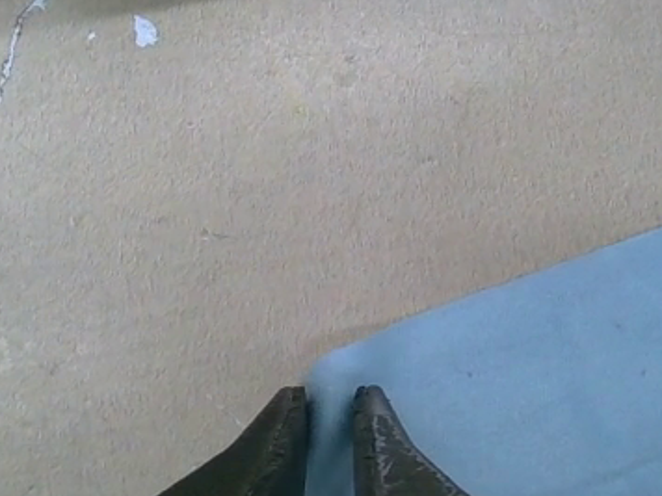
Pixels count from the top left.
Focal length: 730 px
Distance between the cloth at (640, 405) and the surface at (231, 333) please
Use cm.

9.3cm

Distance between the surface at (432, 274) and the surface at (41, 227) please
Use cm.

8.3cm

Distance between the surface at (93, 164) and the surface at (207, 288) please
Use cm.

3.5cm

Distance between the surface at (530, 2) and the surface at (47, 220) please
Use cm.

11.9cm

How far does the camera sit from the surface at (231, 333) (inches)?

6.0in

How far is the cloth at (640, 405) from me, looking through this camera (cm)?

15.9cm

